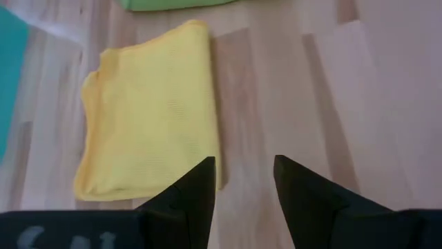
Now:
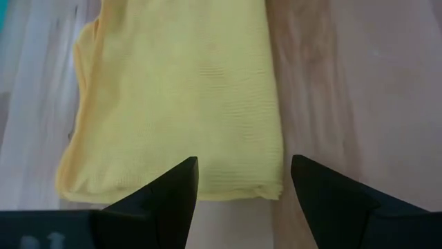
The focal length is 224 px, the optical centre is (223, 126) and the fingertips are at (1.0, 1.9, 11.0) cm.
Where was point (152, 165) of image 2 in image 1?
[139, 172]
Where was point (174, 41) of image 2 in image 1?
[151, 87]
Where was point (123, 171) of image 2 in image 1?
[120, 177]
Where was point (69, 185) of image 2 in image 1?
[84, 189]
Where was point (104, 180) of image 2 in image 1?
[107, 184]
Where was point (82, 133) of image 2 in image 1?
[91, 151]
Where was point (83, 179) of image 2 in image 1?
[94, 184]
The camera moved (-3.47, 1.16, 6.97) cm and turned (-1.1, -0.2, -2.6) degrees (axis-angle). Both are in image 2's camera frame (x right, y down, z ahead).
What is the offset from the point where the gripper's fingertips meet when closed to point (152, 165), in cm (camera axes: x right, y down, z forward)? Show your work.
In image 1: (139, 172)
Lens distortion: small
With the camera's turn undone = (139, 172) rotated by (1.1, 0.2, 2.6) degrees = (138, 164)
Shift in x = 138 − 152 = -14 px
Pixels from centre = 138 − 223 = -85 px
Depth = (focal length × move right − pixels from centre × move ahead) ÷ shift = (224 × (-3.47) − (-85) × 6.97) ÷ (-14) = (-777.28 − (-592.45)) ÷ (-14) = -184.83 ÷ (-14) = 13.2 cm
Right of the camera = (x − centre x) × depth ÷ focal length = (152 − 223) × 13.2 ÷ 224 = -4.2 cm
Down from the camera = (y − centre y) × depth ÷ focal length = (165 − 126) × 13.2 ÷ 224 = 2.3 cm
Offset = (right, down, depth) − fingertips = (-4.2, 2.3, 13.2) − (1.0, 1.9, 11.0) = (-5.2, 0.4, 2.2) cm
If I closed now, would that point be between the fingertips? no
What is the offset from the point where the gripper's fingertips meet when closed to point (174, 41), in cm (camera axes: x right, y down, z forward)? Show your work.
In image 1: (151, 87)
Lens distortion: small
With the camera's turn undone = (151, 87) rotated by (1.1, 0.2, 2.6) degrees = (154, 79)
Shift in y = 79 − 41 = 38 px
Pixels from centre = 79 − 126 = -47 px
Depth = (focal length × move down − pixels from centre × move ahead) ÷ shift = (224 × 1.16 − (-47) × 6.97) ÷ 38 = (259.84 − (-327.59)) ÷ 38 = 587.43 ÷ 38 = 15.5 cm
Right of the camera = (x − centre x) × depth ÷ focal length = (174 − 223) × 15.5 ÷ 224 = -3.4 cm
Down from the camera = (y − centre y) × depth ÷ focal length = (41 − 126) × 15.5 ÷ 224 = -5.9 cm
Offset = (right, down, depth) − fingertips = (-3.4, -5.9, 15.5) − (1.0, 1.9, 11.0) = (-4.4, -7.8, 4.5) cm
If I closed now, would that point be between the fingertips? no
